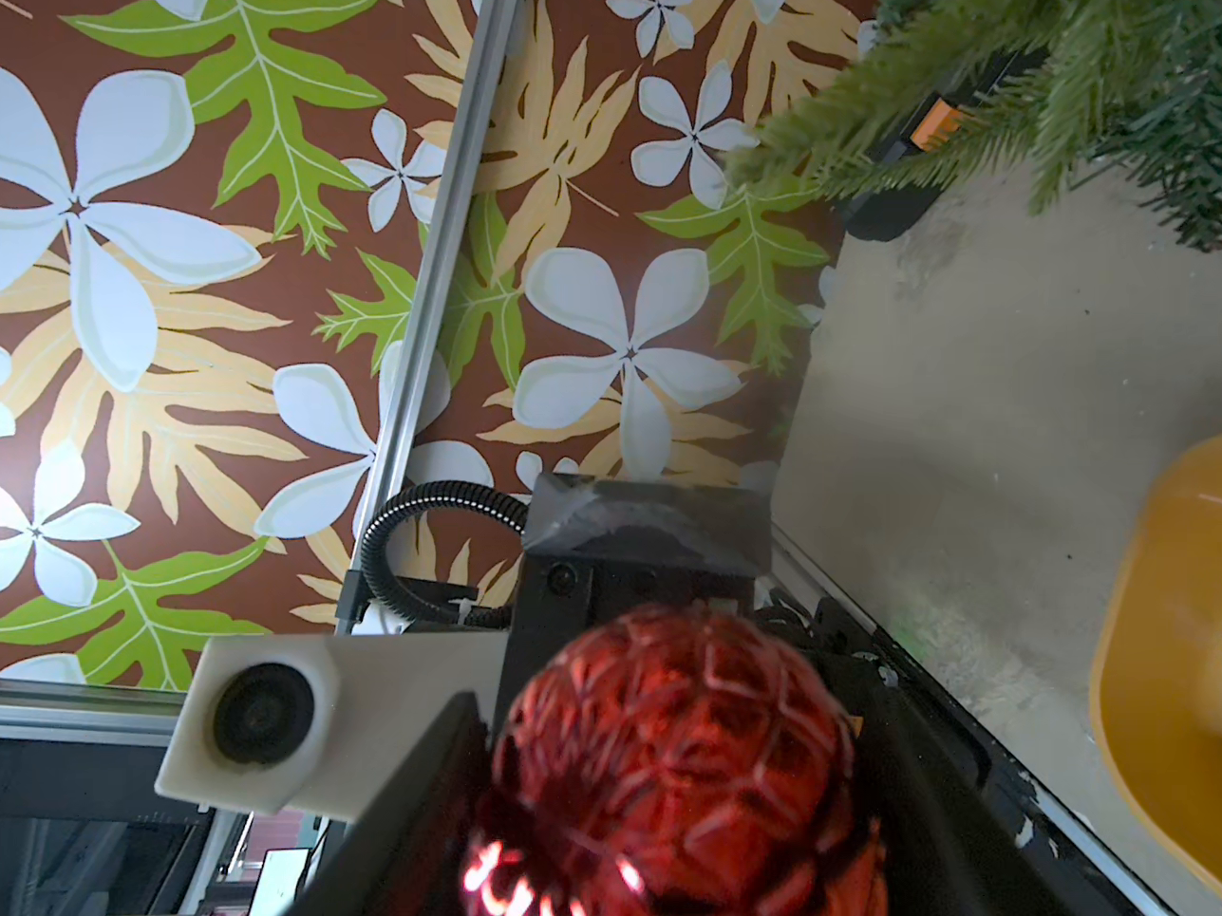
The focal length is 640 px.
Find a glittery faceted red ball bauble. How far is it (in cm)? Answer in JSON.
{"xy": [667, 808], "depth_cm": 7.0}
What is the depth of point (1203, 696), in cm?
29.9
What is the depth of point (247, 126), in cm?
56.8
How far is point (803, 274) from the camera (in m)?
0.761
